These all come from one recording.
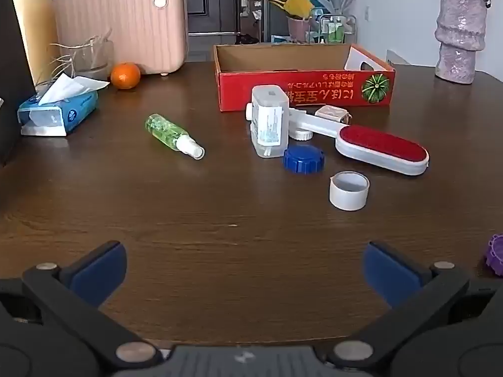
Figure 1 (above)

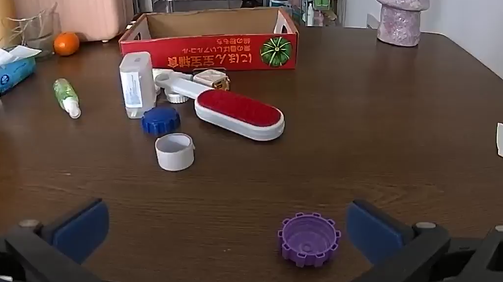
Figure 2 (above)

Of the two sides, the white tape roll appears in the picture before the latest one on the right.
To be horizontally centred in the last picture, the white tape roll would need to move right.
